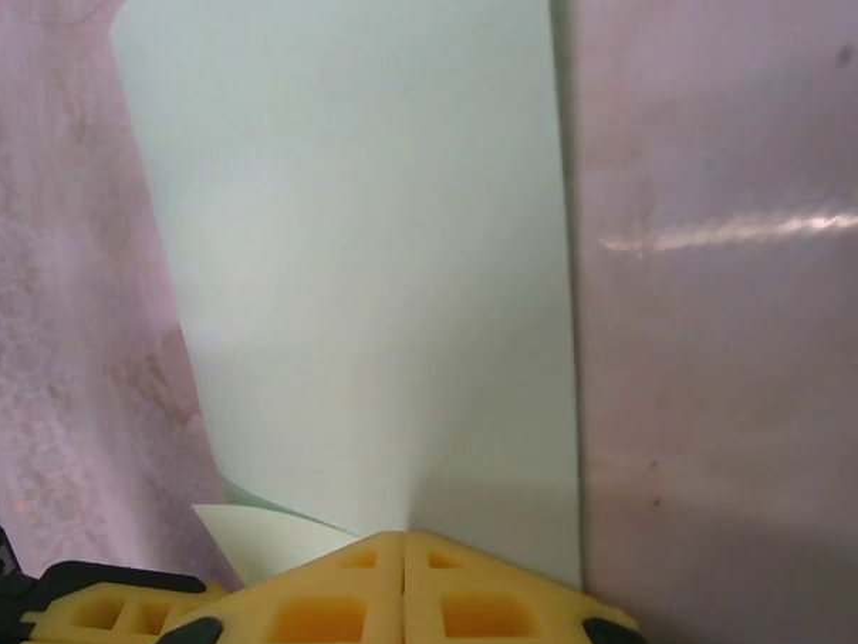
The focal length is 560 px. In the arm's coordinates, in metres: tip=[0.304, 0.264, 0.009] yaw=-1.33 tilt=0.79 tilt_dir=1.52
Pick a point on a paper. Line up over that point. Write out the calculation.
Paper: pixel (351, 157)
Going straight down, the gripper lands at: (415, 553)
Error right in the picture: about -0.010 m
Error up in the picture: about 0.064 m
Picture right, in the arm's axes = (cos(yaw), sin(yaw)) = (cos(-1.33), sin(-1.33)) = (0.238, -0.971)
Picture up, in the arm's axes = (-sin(yaw), cos(yaw)) = (0.971, 0.238)
Move = error right * picture right + error up * picture up = -0.010 * (0.238, -0.971) + 0.064 * (0.971, 0.238) = (0.060, 0.025) m
Goal = tip + move = (0.304, 0.264) + (0.060, 0.025) = (0.364, 0.289) m
Length of the move = sqrt(0.060^2 + 0.025^2) = 0.065 m
Lined up before moving (within 0.02 m)? 0.065 >= 0.02, so no
